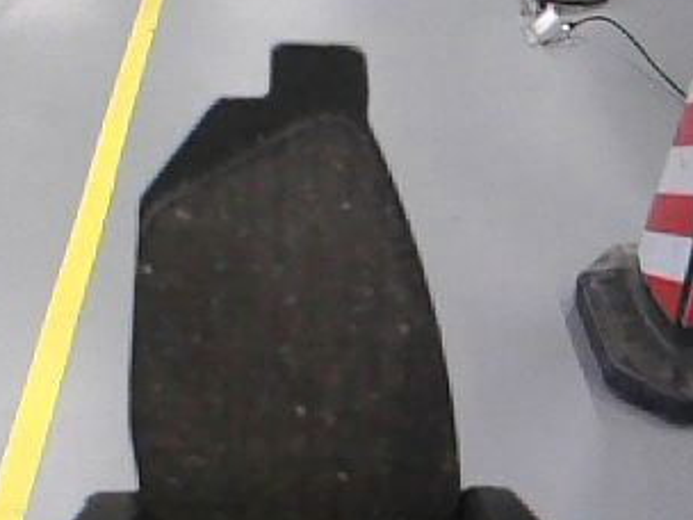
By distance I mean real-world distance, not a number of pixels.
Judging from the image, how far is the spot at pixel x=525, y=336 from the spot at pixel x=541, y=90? 0.81 m.
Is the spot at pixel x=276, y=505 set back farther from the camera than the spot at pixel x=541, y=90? No.
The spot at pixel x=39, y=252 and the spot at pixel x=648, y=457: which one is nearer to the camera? The spot at pixel x=648, y=457.
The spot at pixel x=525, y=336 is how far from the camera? 1.71 m.
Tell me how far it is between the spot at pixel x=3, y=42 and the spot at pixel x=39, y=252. 0.97 m.
